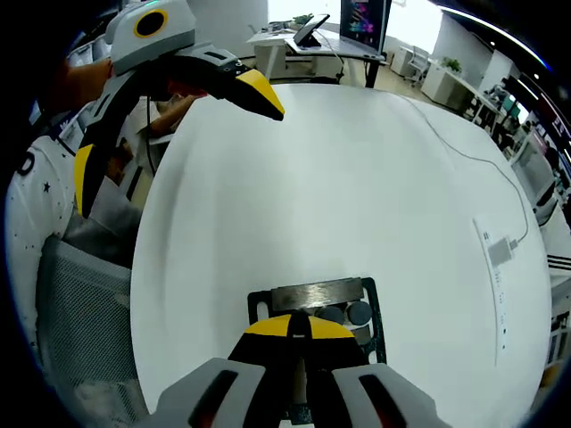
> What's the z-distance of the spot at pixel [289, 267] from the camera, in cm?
Approx. 20.4 centimeters
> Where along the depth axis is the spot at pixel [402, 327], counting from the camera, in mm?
Approx. 170 millimeters
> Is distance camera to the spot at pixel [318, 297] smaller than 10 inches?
Yes
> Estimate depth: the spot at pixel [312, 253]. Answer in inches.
Approx. 8.3 inches
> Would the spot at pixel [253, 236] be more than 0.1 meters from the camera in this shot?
Yes
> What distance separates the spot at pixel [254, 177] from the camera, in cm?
Approx. 25.8 centimeters
